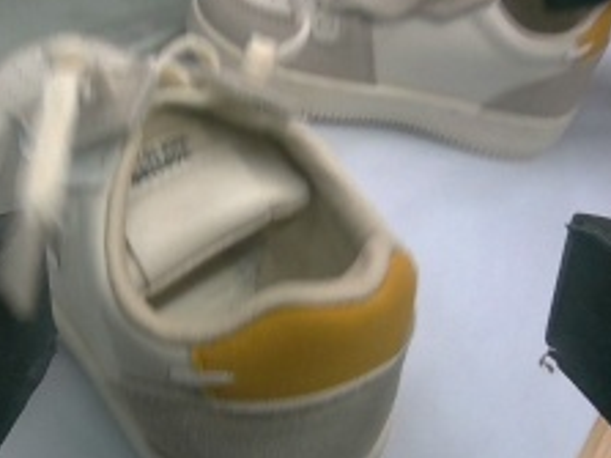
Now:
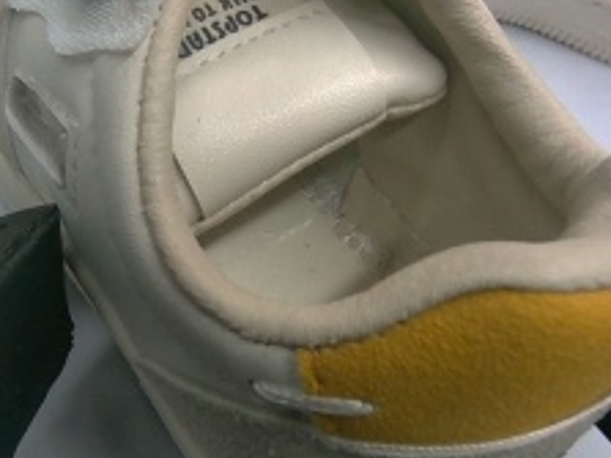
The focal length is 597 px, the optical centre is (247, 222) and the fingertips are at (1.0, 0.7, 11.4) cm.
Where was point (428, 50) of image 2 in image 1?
[297, 172]
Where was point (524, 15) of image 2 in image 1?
[404, 121]
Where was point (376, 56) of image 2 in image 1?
[260, 179]
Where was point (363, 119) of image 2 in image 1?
[253, 218]
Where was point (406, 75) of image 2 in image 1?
[280, 190]
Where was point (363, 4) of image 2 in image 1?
[254, 144]
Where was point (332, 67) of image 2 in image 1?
[232, 187]
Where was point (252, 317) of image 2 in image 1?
[166, 329]
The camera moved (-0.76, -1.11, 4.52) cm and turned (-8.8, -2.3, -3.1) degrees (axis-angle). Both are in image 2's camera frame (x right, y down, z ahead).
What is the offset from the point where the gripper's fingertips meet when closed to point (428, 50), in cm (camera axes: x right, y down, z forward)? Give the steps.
In image 1: (297, 172)
Lens distortion: small
Corrected for the turn = (297, 172) rotated by (8.8, 2.3, 3.1) degrees = (328, 81)
Disparity in x = 328 - 428 = -100 px
Pixels from centre = 328 - 247 = 81 px
Depth = (focal length × move right - pixels from centre × move ahead) / disparity = (597 × (-0.76) - 81 × 4.52) / (-100) = (-453.72 - 366.12) / (-100) = -819.84 / (-100) = 8.2 cm
Right of the camera = (x - centre x) × depth / focal length = (428 - 247) × 8.2 / 597 = 2.5 cm
Down from the camera = (y - centre y) × depth / focal length = (50 - 222) × 8.2 / 597 = -2.4 cm
Offset = (right, down, depth) - fingertips = (2.5, -2.4, 8.2) - (1.0, 0.7, 11.4) = (1.5, -3.1, -3.2) cm
Would closing now pinch that exact spot? no
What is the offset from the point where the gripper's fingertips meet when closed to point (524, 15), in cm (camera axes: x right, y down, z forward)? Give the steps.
In image 1: (404, 121)
Lens distortion: small
Corrected for the turn = (404, 121) rotated by (8.8, 2.3, 3.1) degrees = (445, 32)
Disparity in x = 445 - 524 = -79 px
Pixels from centre = 445 - 247 = 198 px
Depth = (focal length × move right - pixels from centre × move ahead) / disparity = (597 × (-0.76) - 198 × 4.52) / (-79) = (-453.72 - 894.96) / (-79) = -1348.68 / (-79) = 17.1 cm
Right of the camera = (x - centre x) × depth / focal length = (524 - 247) × 17.1 / 597 = 7.9 cm
Down from the camera = (y - centre y) × depth / focal length = (15 - 222) × 17.1 / 597 = -5.9 cm
Offset = (right, down, depth) - fingertips = (7.9, -5.9, 17.1) - (1.0, 0.7, 11.4) = (6.9, -6.6, 5.7) cm
Would closing now pinch that exact spot? no
